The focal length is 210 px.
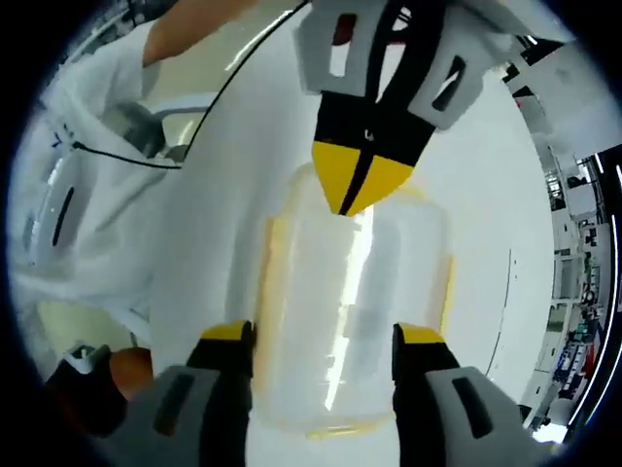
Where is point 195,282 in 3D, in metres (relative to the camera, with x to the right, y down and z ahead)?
(-0.121, 0.044, 0.166)

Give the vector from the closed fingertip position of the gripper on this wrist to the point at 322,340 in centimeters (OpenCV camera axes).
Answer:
(-1.1, 4.9, 6.1)

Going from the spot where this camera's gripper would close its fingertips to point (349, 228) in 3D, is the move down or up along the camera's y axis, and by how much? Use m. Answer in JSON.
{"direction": "up", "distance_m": 0.064}

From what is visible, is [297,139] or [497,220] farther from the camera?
[497,220]

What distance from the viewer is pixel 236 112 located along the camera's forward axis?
0.641ft

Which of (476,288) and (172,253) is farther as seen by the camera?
(476,288)

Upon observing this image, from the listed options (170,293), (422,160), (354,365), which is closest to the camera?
(170,293)

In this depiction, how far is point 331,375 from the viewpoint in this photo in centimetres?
18.5

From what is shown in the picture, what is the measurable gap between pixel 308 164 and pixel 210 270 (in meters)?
0.147

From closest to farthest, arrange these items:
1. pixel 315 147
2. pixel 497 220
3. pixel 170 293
pixel 315 147 < pixel 170 293 < pixel 497 220

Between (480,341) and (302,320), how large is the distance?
325 mm

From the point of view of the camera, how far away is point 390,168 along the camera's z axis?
8.3 centimetres

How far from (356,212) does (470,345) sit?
12.98 inches

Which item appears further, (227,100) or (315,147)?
(227,100)

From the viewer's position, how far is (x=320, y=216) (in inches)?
8.02

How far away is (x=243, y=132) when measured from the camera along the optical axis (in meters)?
0.195

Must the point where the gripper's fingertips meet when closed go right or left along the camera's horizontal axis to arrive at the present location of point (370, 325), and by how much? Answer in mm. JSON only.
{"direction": "right", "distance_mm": 42}

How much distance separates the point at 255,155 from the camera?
0.195 meters

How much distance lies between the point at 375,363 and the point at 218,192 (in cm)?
25.3

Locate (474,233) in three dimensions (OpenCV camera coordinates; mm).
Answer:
(246, -5, 261)

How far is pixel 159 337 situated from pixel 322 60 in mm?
258

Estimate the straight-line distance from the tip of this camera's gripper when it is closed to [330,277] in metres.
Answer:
0.072

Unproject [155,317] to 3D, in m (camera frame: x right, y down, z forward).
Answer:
(-0.173, 0.085, 0.148)

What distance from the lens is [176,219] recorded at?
0.168 m

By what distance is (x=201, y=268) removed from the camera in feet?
0.557

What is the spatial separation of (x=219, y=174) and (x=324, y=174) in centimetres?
14.6

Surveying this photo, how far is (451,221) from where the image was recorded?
0.817 ft
